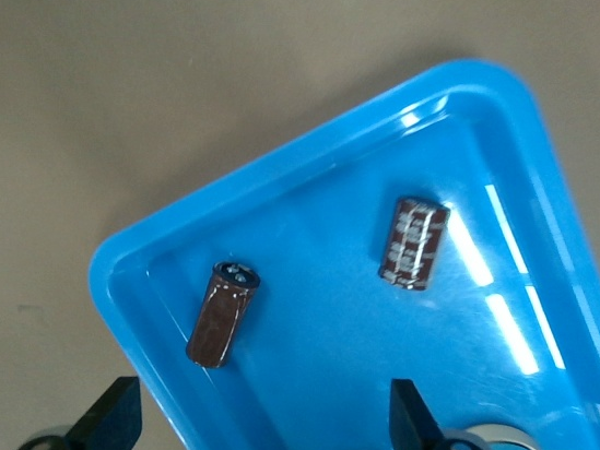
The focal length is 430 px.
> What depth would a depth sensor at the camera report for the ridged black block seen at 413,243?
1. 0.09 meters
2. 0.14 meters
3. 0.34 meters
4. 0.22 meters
4.
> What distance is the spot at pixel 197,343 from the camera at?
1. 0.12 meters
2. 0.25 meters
2.
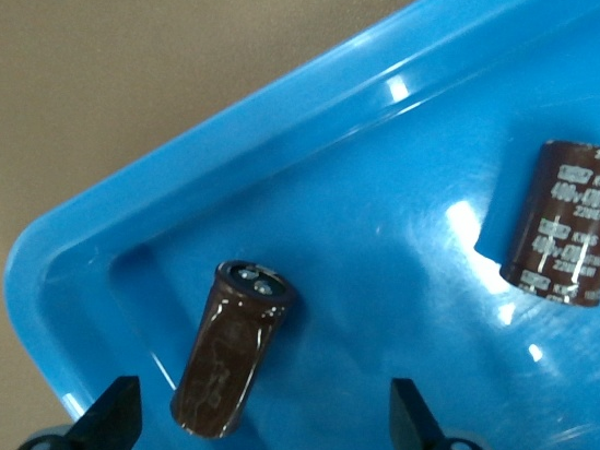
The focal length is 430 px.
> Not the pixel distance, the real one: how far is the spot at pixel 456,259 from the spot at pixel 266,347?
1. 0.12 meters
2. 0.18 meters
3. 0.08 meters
3.
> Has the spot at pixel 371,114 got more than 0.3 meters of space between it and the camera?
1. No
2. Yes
1.
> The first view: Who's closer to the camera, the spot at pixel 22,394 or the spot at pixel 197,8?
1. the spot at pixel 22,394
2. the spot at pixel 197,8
2.
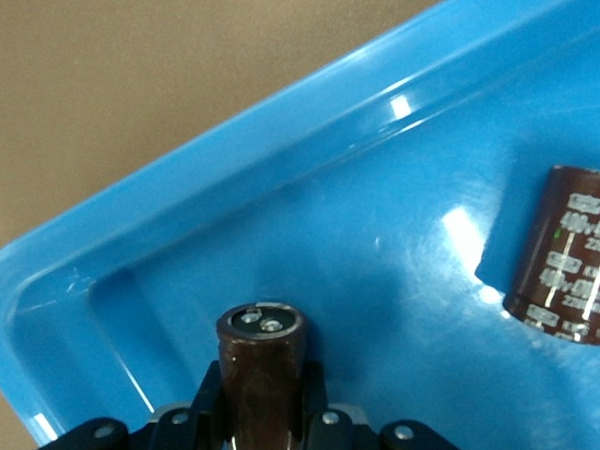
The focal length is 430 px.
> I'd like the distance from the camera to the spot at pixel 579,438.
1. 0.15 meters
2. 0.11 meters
1.
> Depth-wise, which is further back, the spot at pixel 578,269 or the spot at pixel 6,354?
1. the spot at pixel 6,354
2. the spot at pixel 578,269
1.
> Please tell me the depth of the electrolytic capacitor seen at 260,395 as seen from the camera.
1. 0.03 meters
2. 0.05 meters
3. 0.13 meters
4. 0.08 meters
3.
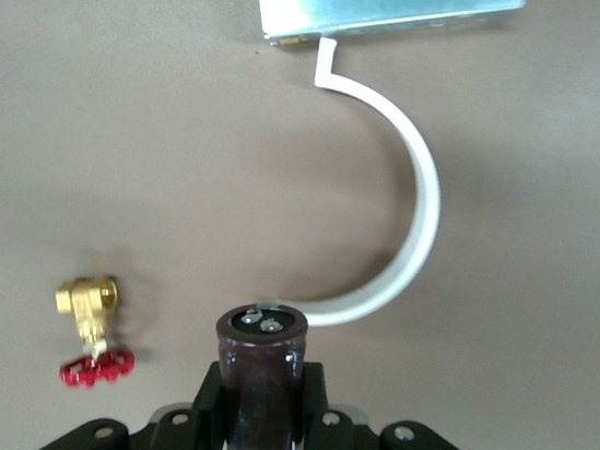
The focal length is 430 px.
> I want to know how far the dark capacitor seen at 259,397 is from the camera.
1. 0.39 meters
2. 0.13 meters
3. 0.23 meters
2.
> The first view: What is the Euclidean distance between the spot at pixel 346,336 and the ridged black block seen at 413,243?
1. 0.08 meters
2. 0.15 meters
1.
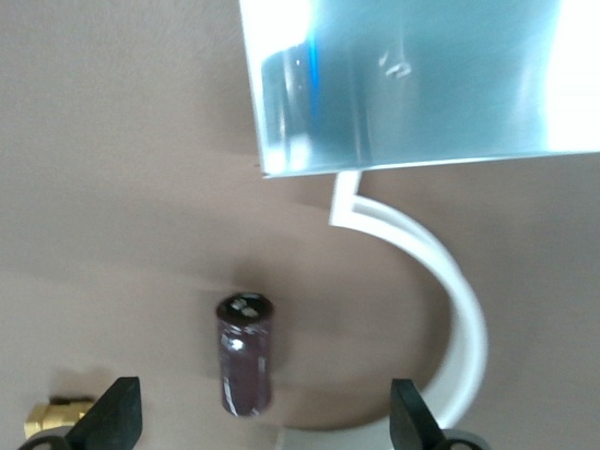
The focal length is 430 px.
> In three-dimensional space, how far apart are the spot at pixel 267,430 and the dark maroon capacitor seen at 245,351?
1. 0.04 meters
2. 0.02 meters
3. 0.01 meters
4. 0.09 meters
4.
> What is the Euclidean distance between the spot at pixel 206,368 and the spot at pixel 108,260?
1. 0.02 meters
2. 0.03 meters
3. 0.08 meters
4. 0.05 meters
3.
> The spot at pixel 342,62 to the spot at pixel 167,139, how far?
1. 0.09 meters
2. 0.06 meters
1.
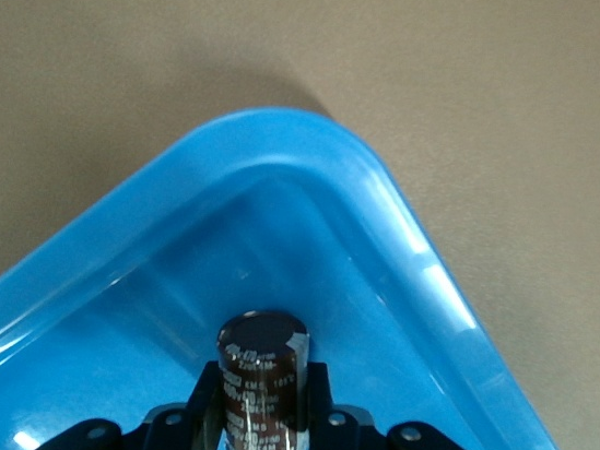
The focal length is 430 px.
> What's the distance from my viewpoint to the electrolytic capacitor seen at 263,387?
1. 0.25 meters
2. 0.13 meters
2.
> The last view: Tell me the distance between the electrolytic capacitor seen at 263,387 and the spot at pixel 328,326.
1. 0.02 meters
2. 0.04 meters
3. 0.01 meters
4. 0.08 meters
2.
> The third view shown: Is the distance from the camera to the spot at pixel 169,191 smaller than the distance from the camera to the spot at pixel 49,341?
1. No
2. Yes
2.
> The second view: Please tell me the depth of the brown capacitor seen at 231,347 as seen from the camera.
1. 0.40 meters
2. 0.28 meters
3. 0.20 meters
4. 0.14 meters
4.
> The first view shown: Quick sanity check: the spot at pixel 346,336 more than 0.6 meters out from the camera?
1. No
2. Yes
1.
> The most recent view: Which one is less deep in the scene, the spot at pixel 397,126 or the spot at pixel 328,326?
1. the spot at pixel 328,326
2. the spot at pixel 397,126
2.
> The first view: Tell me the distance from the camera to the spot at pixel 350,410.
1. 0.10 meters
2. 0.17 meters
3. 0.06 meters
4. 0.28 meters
4.
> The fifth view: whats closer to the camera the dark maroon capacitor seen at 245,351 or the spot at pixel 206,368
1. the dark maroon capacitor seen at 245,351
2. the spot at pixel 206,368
1.
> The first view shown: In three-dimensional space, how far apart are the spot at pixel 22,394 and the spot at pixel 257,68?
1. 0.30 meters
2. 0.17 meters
1.
